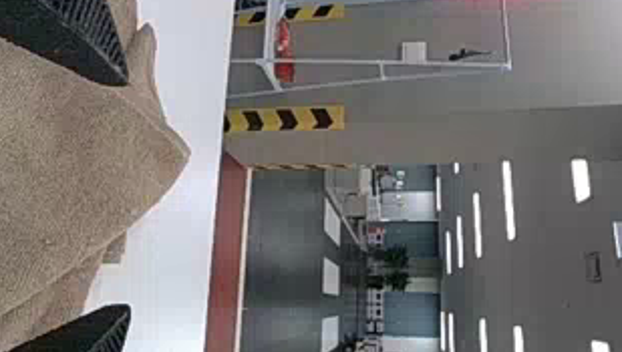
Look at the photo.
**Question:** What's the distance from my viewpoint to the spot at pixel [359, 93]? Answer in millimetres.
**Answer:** 2297

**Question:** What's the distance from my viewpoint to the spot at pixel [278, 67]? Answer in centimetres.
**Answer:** 219.8

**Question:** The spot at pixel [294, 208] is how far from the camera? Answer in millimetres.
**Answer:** 4867

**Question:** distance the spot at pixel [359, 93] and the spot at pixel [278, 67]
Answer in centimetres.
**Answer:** 43.8

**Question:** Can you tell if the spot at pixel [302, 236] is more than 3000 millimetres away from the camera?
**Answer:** yep

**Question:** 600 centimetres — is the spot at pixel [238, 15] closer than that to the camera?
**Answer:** yep

